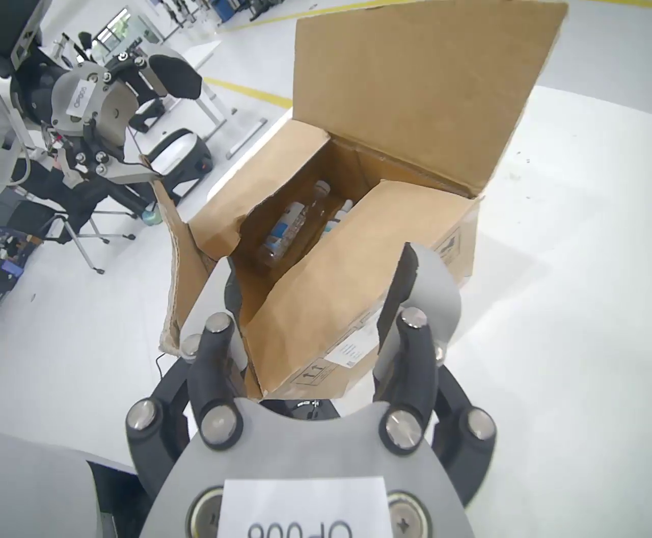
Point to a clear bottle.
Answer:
[290,225]

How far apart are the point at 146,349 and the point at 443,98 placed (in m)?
1.821

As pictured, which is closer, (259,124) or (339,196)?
(339,196)

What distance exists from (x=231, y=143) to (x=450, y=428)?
2.453 meters

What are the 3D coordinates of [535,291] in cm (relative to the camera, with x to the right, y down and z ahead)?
(25.1, 3.4, 26.2)

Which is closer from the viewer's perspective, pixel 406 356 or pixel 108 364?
pixel 406 356

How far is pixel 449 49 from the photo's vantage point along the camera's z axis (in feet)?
0.564

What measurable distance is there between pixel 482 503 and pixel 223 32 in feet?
19.165

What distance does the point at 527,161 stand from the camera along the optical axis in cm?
32.7

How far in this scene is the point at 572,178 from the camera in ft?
0.948

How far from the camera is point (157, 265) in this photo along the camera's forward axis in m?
1.786

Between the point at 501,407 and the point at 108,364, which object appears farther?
the point at 108,364

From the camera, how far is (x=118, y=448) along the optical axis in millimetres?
1224

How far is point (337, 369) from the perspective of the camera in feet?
0.751

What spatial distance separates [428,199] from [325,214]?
0.242 meters

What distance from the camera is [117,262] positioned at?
2.060 meters

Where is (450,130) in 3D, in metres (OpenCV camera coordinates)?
(0.110, -0.107, 0.191)

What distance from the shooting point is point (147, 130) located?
3419 millimetres
